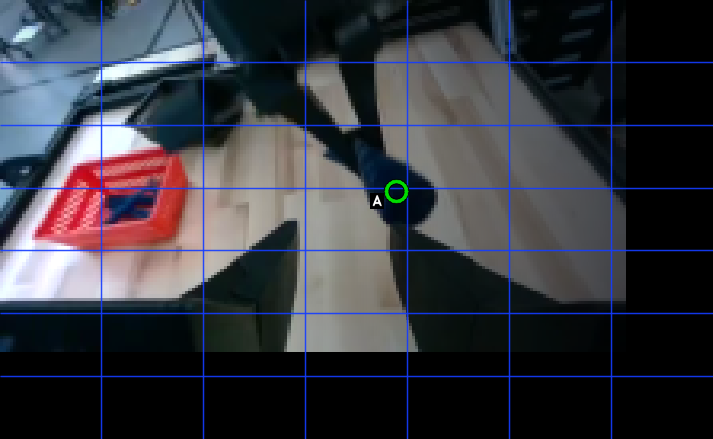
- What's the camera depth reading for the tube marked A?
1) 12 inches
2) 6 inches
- 2
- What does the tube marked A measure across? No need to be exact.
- 1 inch
